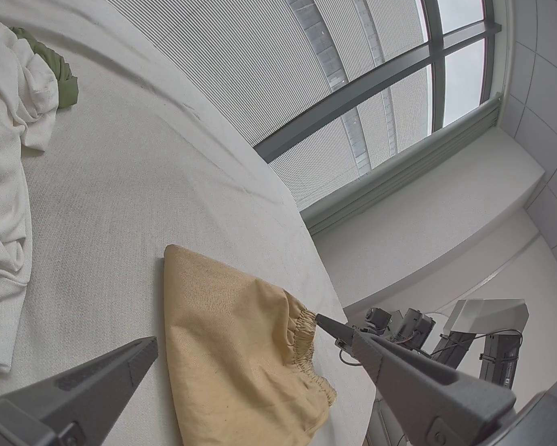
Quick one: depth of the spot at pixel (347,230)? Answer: 2.044 m.
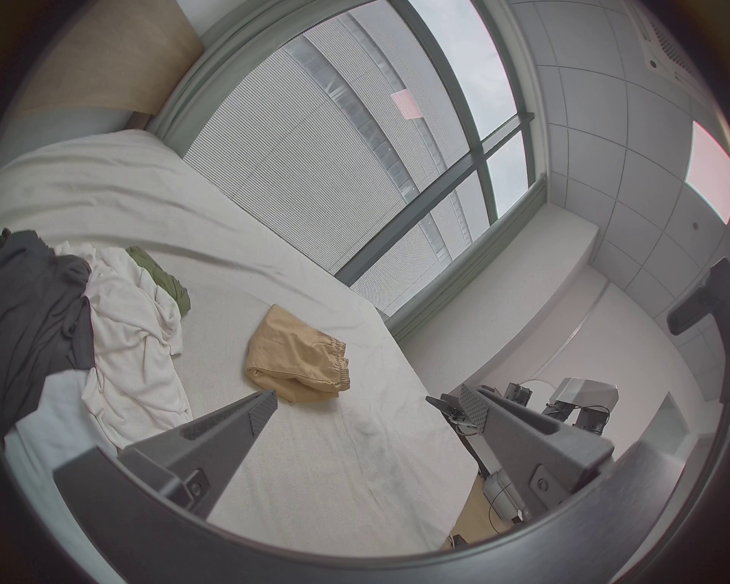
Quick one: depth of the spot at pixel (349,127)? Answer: 0.969 m.
